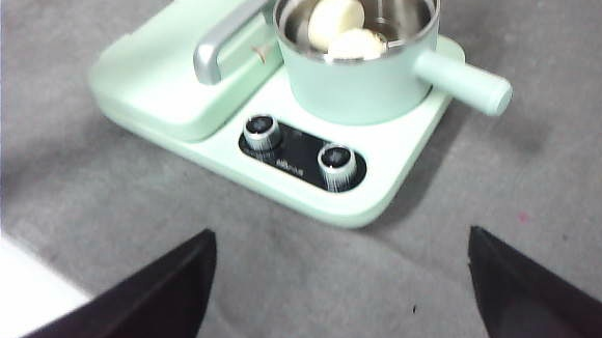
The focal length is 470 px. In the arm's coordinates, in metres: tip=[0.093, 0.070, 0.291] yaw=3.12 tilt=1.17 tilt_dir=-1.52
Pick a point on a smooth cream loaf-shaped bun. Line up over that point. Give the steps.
Smooth cream loaf-shaped bun: pixel (338, 20)
Where the gripper would land: below the picture
Offset right in the picture ≈ -0.024 m
Offset up in the picture ≈ 0.332 m
Picture right, in the arm's axes = (cos(yaw), sin(yaw)) = (cos(3.12), sin(3.12)) = (-1.000, 0.022)
Picture up, in the arm's axes = (-sin(yaw), cos(yaw)) = (-0.022, -1.000)
Move = offset right · picture right + offset up · picture up = -0.024 · (-1.000, 0.022) + 0.332 · (-0.022, -1.000) = (0.017, -0.333) m
New position = tip + move = (0.093, 0.070) + (0.017, -0.333) = (0.110, -0.263) m
Distance to move = √(0.017² + (-0.333)²) = 0.333 m
Lined up before the move (within 0.02 m)? 0.333 ≥ 0.02, so no
